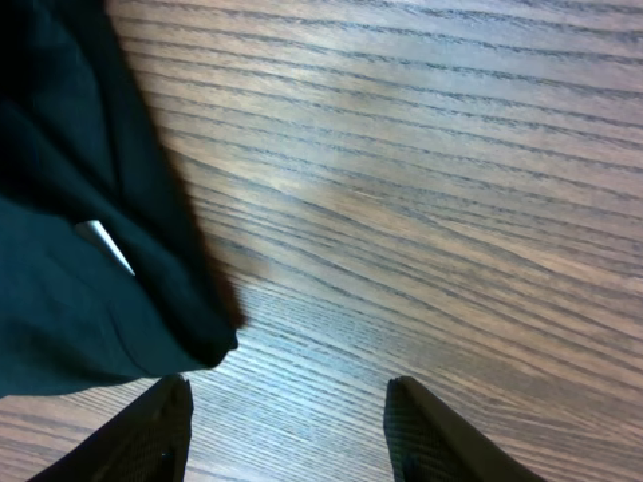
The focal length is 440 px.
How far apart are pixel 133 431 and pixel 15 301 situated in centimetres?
18.1

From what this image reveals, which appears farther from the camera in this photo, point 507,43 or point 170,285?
point 170,285

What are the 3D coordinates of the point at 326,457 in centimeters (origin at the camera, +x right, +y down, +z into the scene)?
(0.2, 11.3, 22.7)

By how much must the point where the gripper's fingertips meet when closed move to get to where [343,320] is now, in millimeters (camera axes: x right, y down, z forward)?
(18, 3, 111)

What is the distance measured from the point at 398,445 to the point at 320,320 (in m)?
0.119

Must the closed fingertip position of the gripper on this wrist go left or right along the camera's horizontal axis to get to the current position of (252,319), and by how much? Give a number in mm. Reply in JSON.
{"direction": "left", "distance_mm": 26}

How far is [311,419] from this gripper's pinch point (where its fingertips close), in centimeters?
13.9

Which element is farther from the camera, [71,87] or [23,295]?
[23,295]

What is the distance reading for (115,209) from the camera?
18.1cm

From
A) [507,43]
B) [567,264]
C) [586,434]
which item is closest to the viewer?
[507,43]

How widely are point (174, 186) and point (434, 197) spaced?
0.114 metres

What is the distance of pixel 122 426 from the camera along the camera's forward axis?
6.5cm

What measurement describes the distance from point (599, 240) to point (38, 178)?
238mm

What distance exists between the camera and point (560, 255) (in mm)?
187

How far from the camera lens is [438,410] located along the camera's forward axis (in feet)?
0.250

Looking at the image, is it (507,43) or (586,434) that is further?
(586,434)

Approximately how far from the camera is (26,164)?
0.179 m

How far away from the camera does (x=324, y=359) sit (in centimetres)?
21.2

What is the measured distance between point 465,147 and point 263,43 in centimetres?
9.2

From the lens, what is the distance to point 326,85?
0.177m

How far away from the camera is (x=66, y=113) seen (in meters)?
0.176

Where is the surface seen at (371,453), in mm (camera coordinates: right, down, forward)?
(25, 108, 224)

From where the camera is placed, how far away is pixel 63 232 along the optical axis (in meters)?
0.182

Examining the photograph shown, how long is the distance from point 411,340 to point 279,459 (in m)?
0.099

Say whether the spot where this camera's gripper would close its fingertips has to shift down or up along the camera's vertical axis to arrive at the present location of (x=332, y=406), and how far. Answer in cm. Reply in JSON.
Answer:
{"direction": "down", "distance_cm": 4.8}

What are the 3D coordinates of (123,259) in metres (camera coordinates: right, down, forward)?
(-0.088, 0.008, 0.187)

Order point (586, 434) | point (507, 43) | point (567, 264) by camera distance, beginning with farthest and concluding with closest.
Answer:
point (586, 434), point (567, 264), point (507, 43)
